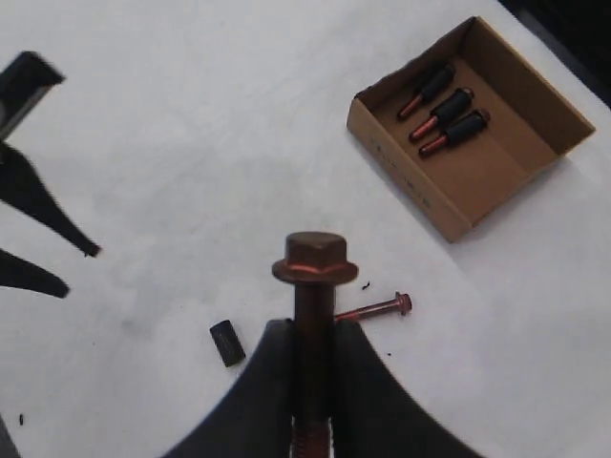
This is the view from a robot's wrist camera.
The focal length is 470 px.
Which is more close to camera, the point at (215,433) or the point at (594,53)? Use a full sentence. In this photo, of the point at (215,433) and the point at (594,53), the one closer to the camera is the point at (215,433).
What distance is the point at (473,215) from the camera at? Use a full sentence. From where the picture was taken, the point at (473,215) is about 16.2 inches away.
How far away from the viewer does the point at (253,218) sit? Use a full sentence. The camera sees the point at (253,218) at a depth of 16.2 inches.
the depth at the point at (283,39)? Use a full sentence. The distance from the camera to the point at (283,39) is 17.8 inches.
